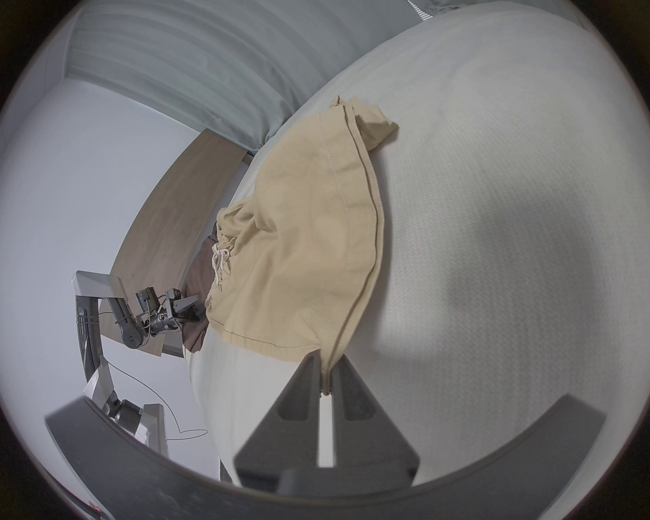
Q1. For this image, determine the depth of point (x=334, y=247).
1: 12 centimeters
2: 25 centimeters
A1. 1

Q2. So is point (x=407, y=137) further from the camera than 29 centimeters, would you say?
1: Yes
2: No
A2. 2

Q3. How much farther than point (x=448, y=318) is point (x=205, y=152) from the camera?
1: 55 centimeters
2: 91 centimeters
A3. 2

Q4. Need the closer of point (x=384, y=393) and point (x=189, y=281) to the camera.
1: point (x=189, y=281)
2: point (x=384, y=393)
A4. 2

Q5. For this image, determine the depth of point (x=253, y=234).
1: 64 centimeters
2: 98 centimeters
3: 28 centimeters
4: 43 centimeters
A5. 3

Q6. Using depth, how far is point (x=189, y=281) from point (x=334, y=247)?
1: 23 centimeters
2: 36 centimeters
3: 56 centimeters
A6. 3

